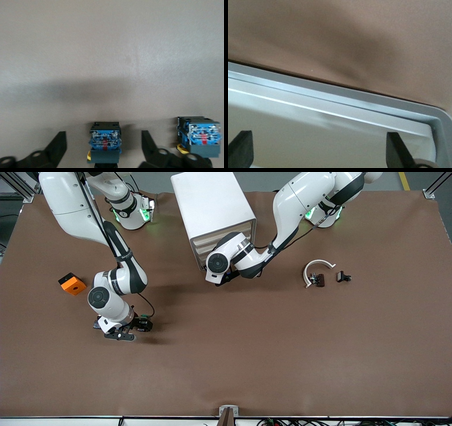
Homework: given the wrist camera view, must the robot's hand move up or down to point directly at the drawer at (321, 103)? Tell me briefly.
Answer:
Head up to aim at the drawer at (321, 103).
Report the distance the drawer at (321, 103) lies ahead of the fingertips along the gripper's heading. Tell me briefly.
Answer:
That'd be 1.1 in.
